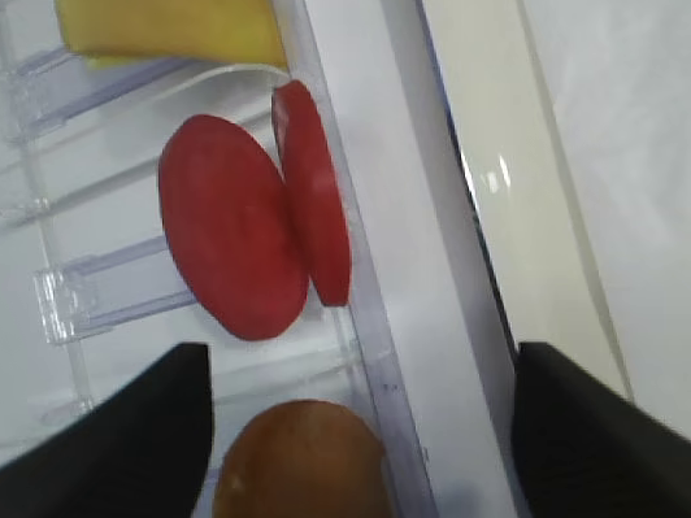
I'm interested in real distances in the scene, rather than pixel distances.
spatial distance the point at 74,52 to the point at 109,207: 12.5 cm
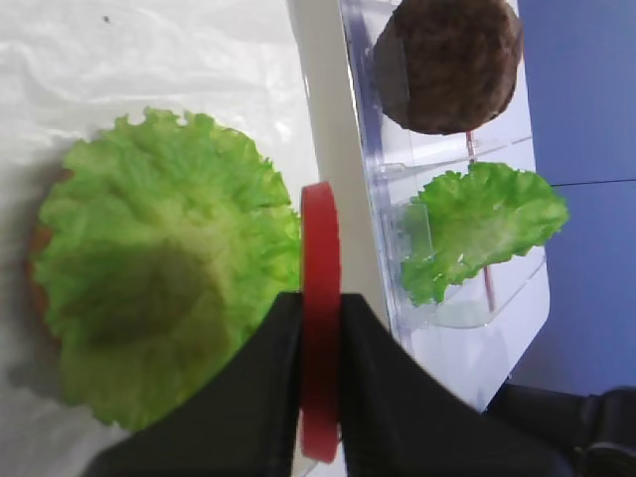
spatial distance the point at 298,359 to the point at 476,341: 38.5 cm
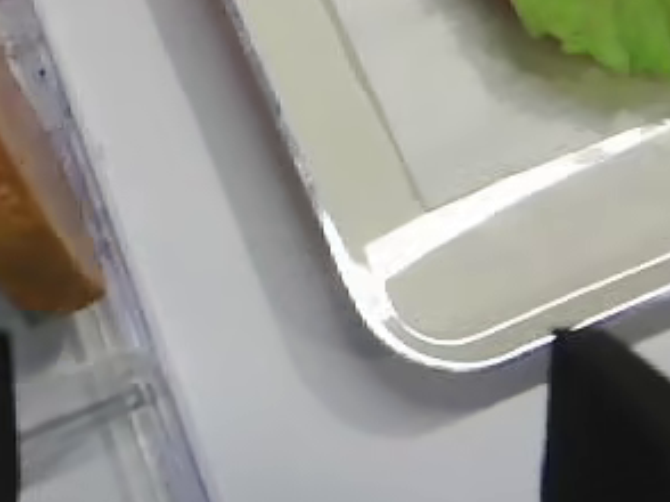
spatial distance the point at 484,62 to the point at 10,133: 15.5 cm
